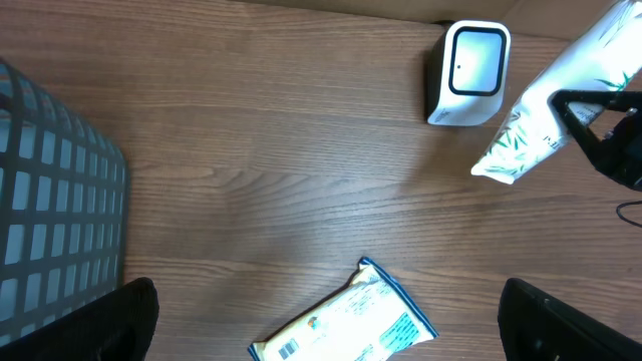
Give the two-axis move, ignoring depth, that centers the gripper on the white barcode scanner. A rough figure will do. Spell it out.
Right one hundred eighty-seven millimetres; up thirty-four millimetres.
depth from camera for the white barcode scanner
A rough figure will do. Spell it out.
Four hundred sixteen millimetres.
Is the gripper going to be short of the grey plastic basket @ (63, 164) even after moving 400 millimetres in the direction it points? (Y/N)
N.
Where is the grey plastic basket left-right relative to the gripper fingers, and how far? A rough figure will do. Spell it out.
Left two hundred fifteen millimetres.
